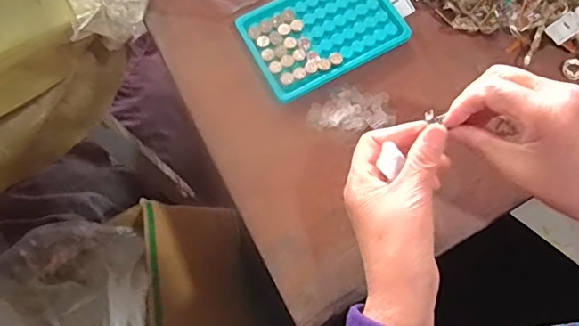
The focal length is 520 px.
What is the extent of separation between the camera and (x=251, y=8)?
1.534ft

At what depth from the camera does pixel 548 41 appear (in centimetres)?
42.9

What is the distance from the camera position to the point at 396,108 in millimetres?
432

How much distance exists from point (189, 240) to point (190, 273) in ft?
0.142

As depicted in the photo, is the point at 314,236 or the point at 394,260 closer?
the point at 394,260

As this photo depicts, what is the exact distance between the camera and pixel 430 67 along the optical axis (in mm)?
443

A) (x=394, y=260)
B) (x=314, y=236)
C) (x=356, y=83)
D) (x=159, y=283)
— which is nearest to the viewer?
(x=394, y=260)

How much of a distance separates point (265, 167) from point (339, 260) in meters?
0.095

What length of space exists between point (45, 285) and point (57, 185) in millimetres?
219

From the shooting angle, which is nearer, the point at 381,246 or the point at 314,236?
the point at 381,246

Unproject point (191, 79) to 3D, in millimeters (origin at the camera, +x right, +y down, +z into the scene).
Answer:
(-84, -74, 460)

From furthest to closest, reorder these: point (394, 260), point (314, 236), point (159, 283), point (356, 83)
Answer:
point (159, 283) → point (356, 83) → point (314, 236) → point (394, 260)

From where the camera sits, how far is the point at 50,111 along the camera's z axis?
0.545 m

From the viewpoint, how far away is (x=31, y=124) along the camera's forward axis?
0.545 meters

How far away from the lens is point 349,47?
0.445m

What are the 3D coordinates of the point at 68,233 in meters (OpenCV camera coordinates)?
(-0.300, 0.095, 0.760)

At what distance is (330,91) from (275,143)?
0.221 ft

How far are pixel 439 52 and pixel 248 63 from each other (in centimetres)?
17.1

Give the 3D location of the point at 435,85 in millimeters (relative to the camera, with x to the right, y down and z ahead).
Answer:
(128, -68, 434)

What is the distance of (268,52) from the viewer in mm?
448

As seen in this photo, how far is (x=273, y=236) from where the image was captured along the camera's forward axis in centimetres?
40.9

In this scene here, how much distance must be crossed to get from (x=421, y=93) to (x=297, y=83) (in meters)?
0.107

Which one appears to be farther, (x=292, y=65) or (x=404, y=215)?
(x=292, y=65)
